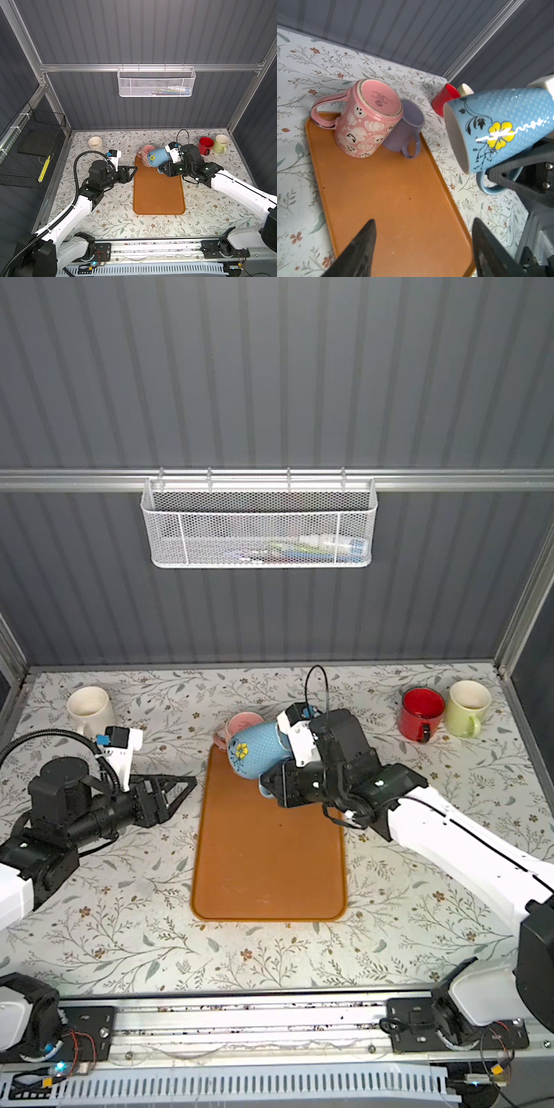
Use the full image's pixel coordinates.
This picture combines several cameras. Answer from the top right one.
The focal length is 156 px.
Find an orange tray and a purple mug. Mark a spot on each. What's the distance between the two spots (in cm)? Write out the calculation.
Orange tray: pixel (394, 191), depth ≈ 31.1 cm
Purple mug: pixel (408, 129), depth ≈ 31.5 cm
Offset in the image plane ≈ 12.0 cm
Depth offset = 31.5 - 31.1 = 0.4 cm
Straight-line distance = sqrt(offset in the image plane^2 + depth offset^2) = sqrt(12.0^2 + 0.4^2) = 12.0 cm
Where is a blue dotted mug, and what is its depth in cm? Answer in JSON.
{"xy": [501, 129], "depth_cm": 14.5}
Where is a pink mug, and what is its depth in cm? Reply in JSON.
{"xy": [367, 120], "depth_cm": 22.9}
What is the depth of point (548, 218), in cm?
64.2
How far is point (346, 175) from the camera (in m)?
0.27
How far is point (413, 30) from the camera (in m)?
0.55
